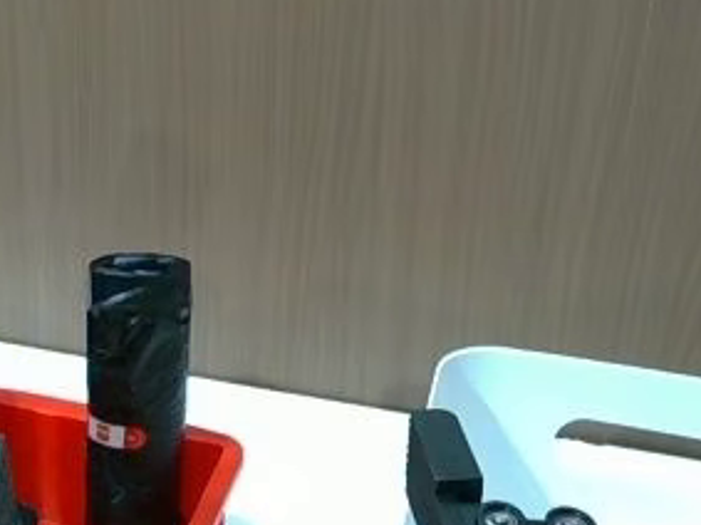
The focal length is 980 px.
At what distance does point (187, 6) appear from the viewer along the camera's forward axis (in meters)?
0.55

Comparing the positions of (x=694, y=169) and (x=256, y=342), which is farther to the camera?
(x=256, y=342)

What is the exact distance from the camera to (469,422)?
0.49 m

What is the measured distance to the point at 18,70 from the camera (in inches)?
23.11

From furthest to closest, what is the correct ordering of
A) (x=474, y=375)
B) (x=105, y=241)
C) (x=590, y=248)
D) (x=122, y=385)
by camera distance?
(x=105, y=241) → (x=590, y=248) → (x=474, y=375) → (x=122, y=385)

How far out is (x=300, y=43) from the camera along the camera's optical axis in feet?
1.82

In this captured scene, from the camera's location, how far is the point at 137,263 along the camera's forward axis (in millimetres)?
428

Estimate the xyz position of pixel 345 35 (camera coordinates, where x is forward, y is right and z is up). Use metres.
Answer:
(0.549, -0.003, 0.128)

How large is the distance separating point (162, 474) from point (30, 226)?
25.8cm

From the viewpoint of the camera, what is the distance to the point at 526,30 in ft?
1.75

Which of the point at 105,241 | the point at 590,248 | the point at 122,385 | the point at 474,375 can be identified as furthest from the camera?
the point at 105,241

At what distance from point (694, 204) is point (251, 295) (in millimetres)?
263

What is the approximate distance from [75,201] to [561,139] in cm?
30.1

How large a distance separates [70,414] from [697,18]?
37.2 cm

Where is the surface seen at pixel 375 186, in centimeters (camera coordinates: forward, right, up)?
(58.6, 1.3, 4.5)

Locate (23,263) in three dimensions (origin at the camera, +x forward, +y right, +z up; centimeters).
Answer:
(64.6, -22.2, -0.2)

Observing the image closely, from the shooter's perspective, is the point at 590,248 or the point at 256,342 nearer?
the point at 590,248

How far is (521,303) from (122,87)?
272 mm

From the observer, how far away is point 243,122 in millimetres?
581

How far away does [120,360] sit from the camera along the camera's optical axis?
417 millimetres

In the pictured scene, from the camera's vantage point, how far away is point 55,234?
2.077 ft

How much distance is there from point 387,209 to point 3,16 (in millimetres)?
265

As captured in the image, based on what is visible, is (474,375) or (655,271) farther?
(655,271)
